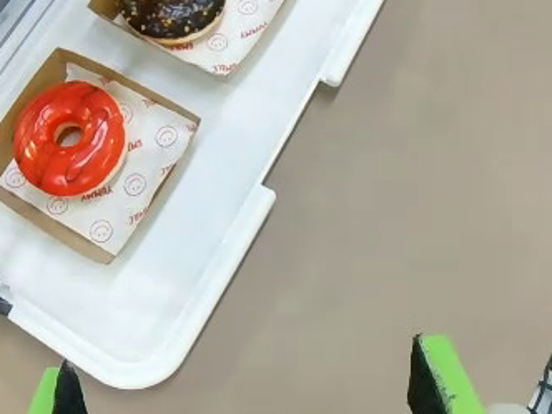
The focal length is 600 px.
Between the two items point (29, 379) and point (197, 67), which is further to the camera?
point (197, 67)

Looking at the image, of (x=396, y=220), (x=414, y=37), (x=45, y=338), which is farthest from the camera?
(x=414, y=37)

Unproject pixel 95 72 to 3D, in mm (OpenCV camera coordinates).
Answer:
(-143, -108, 457)

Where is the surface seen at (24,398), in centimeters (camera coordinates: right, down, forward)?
(-18.9, 14.9, 41.7)

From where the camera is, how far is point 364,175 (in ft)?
1.543

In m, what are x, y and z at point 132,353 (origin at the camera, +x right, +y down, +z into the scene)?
(-0.102, 0.106, 0.417)

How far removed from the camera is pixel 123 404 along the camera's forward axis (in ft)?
1.380

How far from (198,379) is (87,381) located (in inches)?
3.32

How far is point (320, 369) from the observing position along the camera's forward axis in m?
0.432

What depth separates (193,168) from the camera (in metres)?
0.460

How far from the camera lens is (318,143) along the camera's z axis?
0.476 meters

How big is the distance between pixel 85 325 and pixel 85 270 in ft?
0.135

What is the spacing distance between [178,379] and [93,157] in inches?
6.97

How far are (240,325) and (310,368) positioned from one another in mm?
61

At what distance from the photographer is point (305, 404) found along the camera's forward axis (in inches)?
16.75

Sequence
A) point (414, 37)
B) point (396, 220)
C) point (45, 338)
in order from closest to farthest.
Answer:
point (45, 338)
point (396, 220)
point (414, 37)

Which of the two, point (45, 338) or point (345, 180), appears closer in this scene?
point (45, 338)

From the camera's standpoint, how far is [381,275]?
45.1 cm

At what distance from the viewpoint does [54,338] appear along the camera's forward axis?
1.343 feet

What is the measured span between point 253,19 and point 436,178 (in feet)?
0.665

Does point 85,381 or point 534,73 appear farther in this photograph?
point 534,73

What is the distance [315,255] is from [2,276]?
238 millimetres

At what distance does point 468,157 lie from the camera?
1.564 ft
